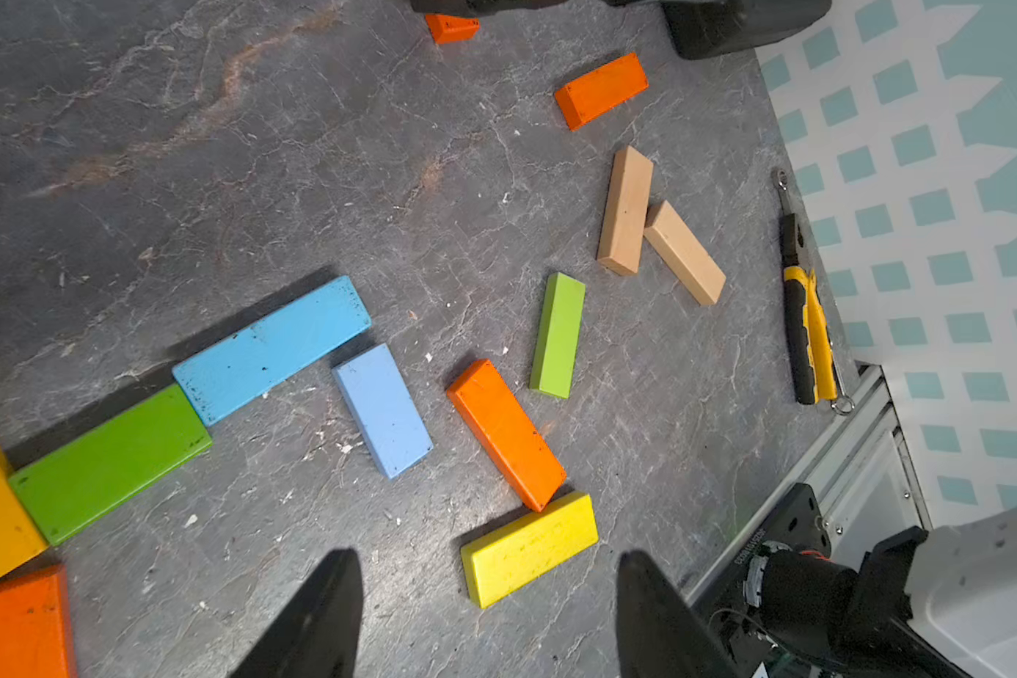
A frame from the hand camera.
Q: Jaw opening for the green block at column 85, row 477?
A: 1.1 inches
